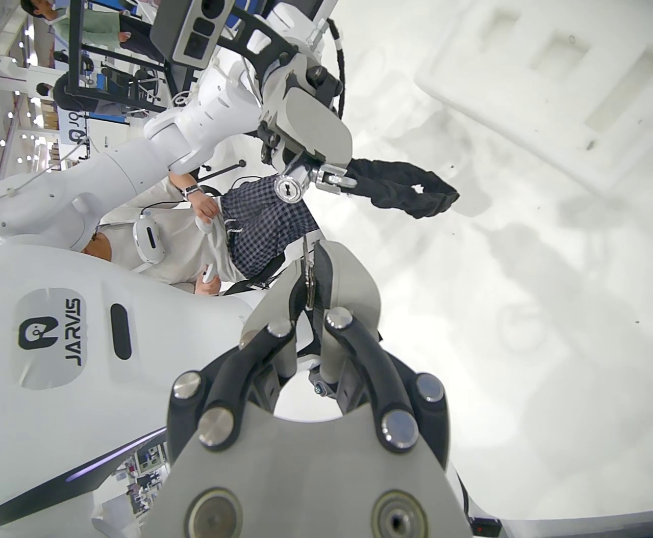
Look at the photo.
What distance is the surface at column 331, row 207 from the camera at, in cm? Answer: 57.3 cm
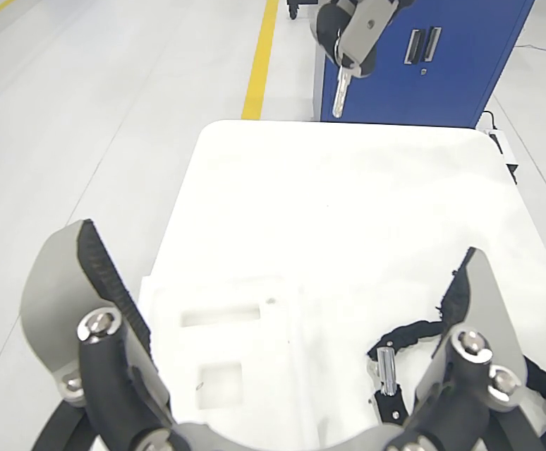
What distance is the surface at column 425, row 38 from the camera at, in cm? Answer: 106.1 cm
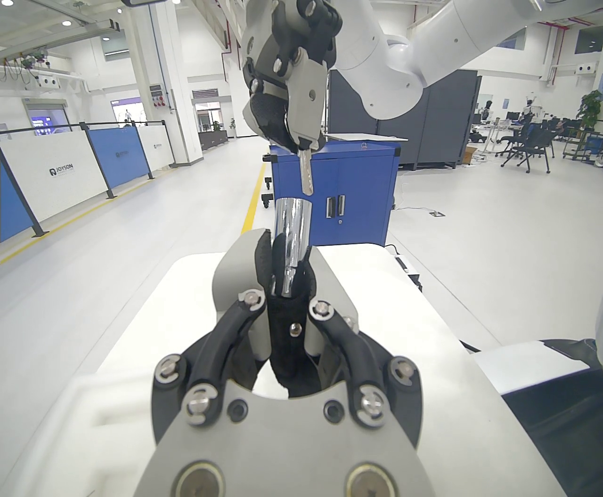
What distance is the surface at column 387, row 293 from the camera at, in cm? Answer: 47.5 cm
